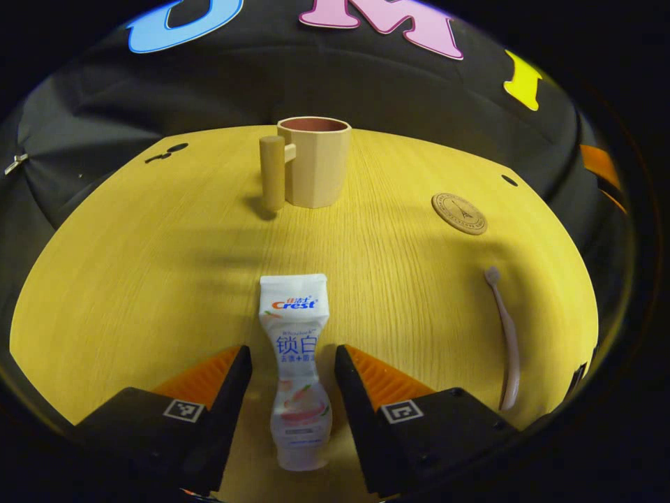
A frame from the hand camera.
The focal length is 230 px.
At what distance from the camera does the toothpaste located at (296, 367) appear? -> Depth: 116 millimeters.
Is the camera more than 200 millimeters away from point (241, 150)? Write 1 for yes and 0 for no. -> 1
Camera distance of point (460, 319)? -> Around 181 millimeters.
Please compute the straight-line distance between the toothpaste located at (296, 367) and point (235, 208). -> It comes to 206 millimeters.
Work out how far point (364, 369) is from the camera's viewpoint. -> 109 millimeters.
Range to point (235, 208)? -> Looks like 238 millimeters.
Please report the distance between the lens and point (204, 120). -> Somewhere near 412 millimeters.
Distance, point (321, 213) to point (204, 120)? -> Estimated: 486 millimeters.
